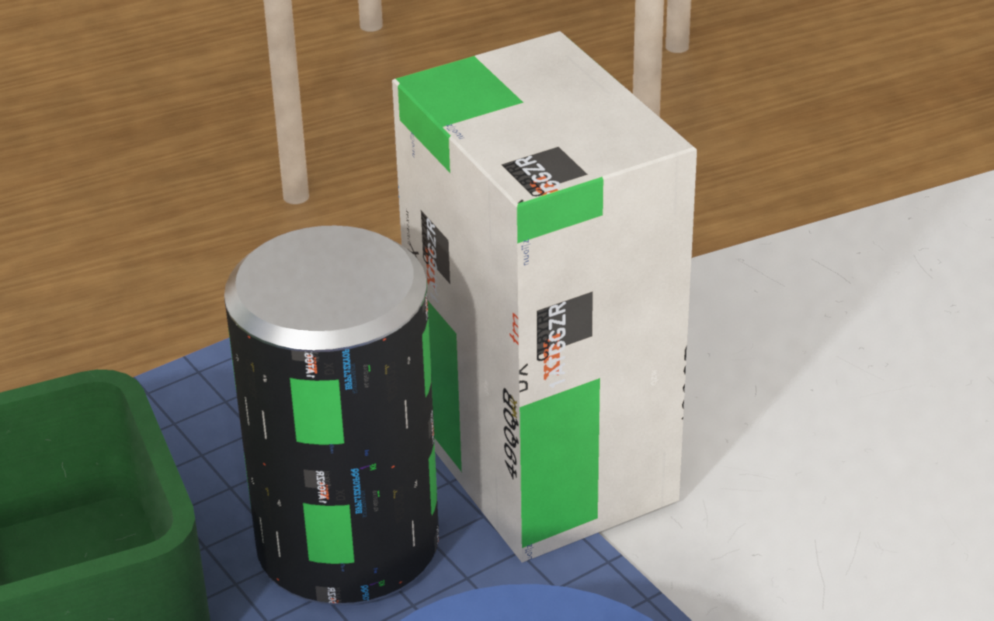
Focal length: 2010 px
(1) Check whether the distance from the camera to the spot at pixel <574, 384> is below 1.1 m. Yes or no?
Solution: Yes.
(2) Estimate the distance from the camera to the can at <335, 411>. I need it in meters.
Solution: 0.646 m.
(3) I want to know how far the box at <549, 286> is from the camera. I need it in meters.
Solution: 0.651 m.
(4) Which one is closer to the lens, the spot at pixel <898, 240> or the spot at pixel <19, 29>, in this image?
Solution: The spot at pixel <898, 240>.
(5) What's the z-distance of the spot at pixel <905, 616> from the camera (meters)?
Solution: 0.699 m.
